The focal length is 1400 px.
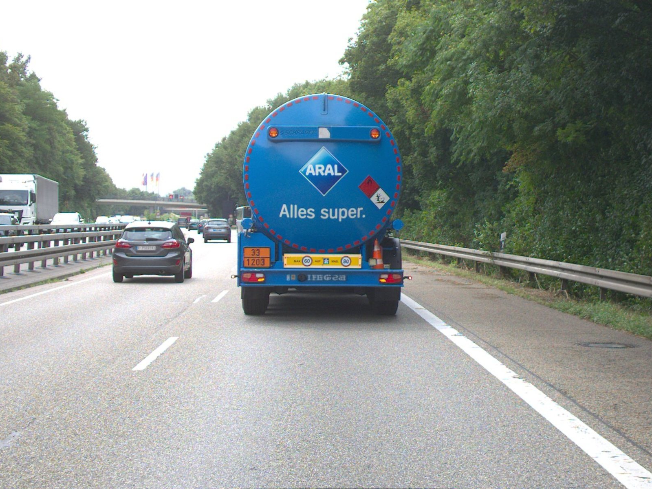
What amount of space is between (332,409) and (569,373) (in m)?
3.73

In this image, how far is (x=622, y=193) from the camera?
115 ft

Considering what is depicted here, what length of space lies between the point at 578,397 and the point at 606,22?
47.1 feet

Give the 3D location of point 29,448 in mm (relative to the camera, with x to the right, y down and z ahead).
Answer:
(-1963, 1343, 9292)

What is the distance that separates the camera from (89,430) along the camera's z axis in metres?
10.1

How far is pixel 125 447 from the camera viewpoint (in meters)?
9.39

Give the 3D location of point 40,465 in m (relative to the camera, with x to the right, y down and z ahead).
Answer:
(-1.76, 1.35, 8.64)

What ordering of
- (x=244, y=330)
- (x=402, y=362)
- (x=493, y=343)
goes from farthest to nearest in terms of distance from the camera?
(x=244, y=330), (x=493, y=343), (x=402, y=362)

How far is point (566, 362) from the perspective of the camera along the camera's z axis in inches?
600

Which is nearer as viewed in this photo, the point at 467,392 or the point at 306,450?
the point at 306,450

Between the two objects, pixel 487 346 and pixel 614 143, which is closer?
pixel 487 346

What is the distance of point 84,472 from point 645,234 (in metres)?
24.8

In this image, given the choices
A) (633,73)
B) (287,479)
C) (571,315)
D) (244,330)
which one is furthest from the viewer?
(633,73)

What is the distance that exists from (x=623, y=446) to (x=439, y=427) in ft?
4.62

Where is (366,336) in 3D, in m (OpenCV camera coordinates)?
(0.56, 1.25, 19.18)

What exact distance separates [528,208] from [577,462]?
3640 cm

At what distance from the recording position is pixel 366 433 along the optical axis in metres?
10.0

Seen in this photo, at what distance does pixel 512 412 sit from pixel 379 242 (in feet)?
30.2

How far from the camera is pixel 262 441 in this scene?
973 centimetres

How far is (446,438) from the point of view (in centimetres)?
989

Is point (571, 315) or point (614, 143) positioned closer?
point (571, 315)

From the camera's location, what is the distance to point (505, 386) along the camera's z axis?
12887mm

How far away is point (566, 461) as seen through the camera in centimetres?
901
